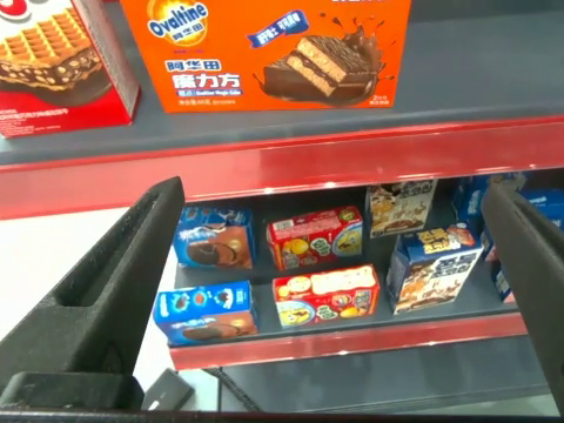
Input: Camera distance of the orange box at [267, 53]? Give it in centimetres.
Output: 25.1 centimetres
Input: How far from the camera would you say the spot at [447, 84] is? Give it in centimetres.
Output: 28.8 centimetres
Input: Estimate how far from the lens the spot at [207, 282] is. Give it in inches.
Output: 25.5 inches
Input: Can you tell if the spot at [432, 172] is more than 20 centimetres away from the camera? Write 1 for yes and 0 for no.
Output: 1
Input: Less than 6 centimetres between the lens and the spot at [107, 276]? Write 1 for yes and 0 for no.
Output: 0
